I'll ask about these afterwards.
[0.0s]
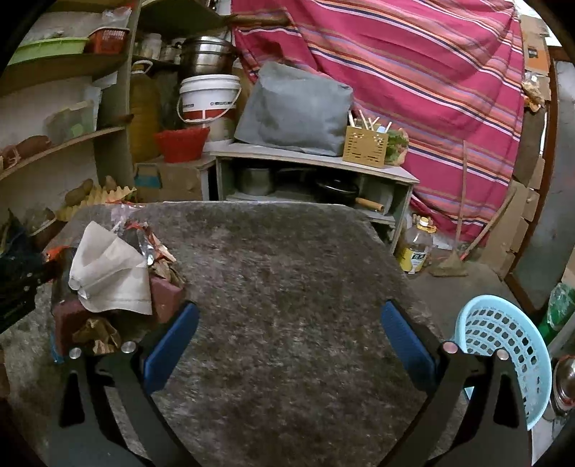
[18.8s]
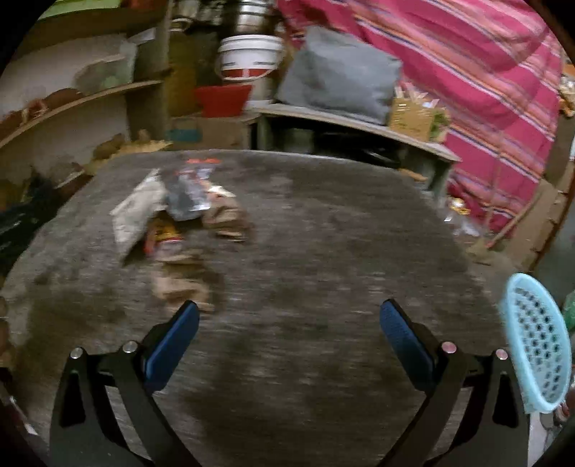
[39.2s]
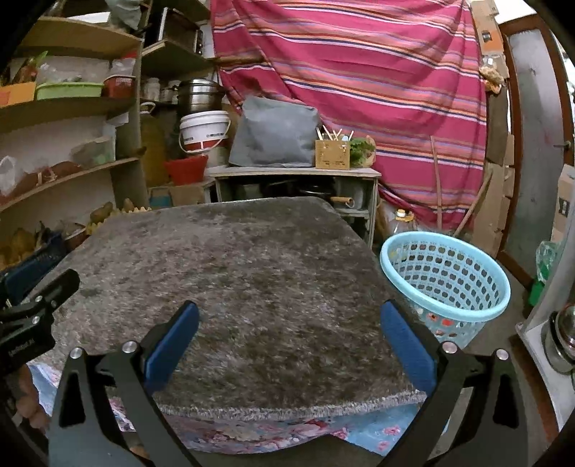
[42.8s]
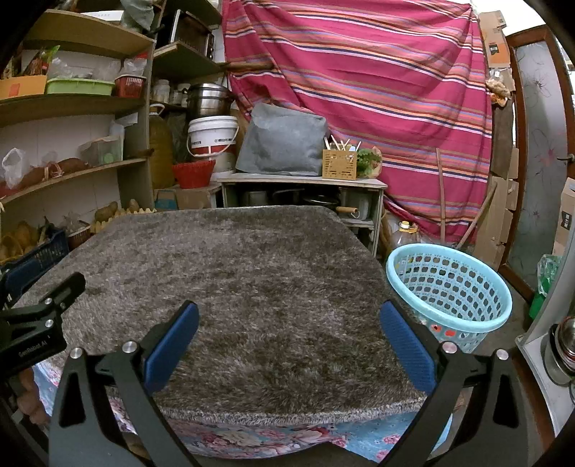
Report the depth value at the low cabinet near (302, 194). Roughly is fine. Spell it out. One thousand eighty-four millimetres.
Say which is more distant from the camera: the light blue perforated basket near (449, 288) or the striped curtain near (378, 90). The striped curtain.
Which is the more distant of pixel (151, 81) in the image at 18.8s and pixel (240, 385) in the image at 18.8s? Pixel (151, 81) in the image at 18.8s.
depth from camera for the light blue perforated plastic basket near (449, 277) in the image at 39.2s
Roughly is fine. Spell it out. Three hundred eighty-three millimetres.
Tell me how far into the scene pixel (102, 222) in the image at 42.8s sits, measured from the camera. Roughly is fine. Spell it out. Seven hundred sixty-five millimetres.
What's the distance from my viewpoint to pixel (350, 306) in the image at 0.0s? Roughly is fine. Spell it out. Two hundred fifty millimetres.
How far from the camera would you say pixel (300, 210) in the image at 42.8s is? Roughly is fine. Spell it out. Six hundred thirty-six millimetres.
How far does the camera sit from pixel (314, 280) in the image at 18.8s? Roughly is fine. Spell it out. Two hundred five millimetres.
